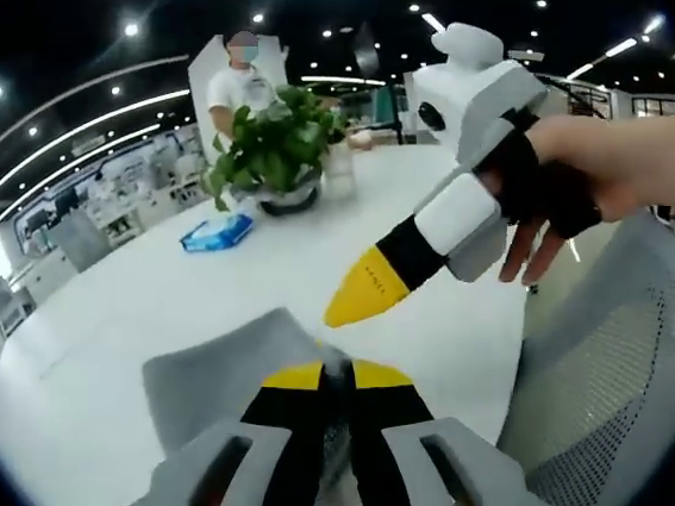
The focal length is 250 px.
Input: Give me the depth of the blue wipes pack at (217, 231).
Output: About 0.519 m from the camera.
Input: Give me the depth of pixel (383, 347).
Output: About 0.233 m from the camera.
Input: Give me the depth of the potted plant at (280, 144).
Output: About 0.501 m from the camera.
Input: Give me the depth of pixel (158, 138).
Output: About 3.616 m from the camera.
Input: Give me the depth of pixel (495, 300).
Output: About 0.250 m from the camera.
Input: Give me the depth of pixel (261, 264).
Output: About 0.420 m from the camera.
